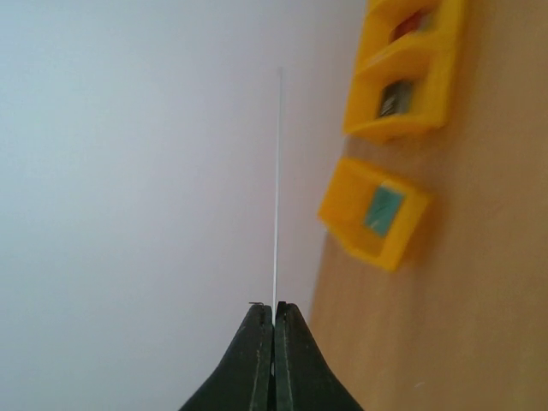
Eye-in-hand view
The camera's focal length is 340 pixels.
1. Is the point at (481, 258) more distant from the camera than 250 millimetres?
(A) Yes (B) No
(A) Yes
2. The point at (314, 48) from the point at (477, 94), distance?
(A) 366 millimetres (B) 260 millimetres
(A) 366 millimetres
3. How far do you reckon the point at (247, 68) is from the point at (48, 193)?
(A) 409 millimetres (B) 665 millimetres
(A) 409 millimetres
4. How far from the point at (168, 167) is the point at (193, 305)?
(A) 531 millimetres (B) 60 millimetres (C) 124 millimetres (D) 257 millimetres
(D) 257 millimetres
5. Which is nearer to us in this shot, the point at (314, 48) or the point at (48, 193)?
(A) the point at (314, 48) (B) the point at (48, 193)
(B) the point at (48, 193)
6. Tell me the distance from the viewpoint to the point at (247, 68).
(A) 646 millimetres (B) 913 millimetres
(A) 646 millimetres
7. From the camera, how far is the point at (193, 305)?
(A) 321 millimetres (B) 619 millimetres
(B) 619 millimetres
